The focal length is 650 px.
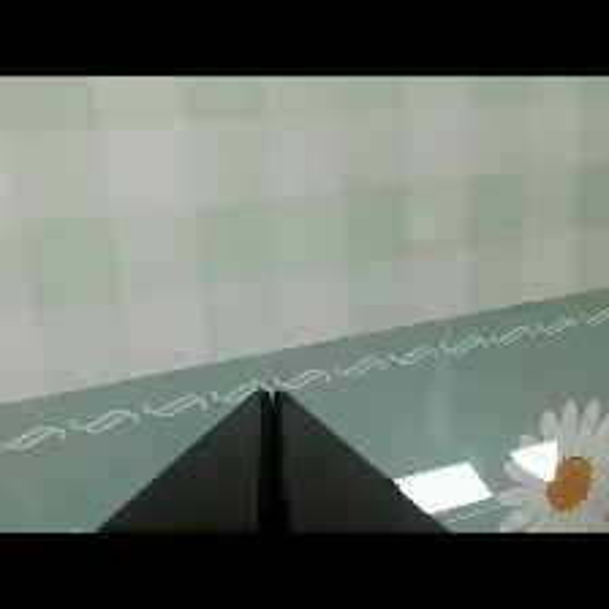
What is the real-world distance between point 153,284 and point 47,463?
100 mm

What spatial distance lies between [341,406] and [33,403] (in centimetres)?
16.1

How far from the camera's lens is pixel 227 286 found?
32.6cm

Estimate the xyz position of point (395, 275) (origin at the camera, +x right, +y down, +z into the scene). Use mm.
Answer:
(61, -22, 360)

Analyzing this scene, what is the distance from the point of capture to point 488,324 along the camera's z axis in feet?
1.285

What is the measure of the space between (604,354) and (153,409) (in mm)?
297

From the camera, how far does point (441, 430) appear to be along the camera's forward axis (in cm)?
39.7

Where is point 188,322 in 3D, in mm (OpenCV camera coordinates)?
(-47, 3, 323)

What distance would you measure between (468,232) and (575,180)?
7.8 cm

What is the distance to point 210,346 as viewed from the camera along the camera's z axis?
33.0cm

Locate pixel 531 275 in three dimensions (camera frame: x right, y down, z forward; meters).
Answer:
(0.150, -0.024, 0.395)

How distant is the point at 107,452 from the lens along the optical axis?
323 mm

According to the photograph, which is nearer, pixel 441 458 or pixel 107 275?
pixel 107 275

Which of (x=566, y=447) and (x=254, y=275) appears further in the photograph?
(x=566, y=447)

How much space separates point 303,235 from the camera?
334mm

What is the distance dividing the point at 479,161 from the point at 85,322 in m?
0.227

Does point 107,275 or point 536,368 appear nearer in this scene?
point 107,275

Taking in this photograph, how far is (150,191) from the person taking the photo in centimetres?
30.2

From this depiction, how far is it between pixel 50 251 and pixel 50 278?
1.2 centimetres

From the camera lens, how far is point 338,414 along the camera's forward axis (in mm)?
367

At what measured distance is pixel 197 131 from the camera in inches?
11.92
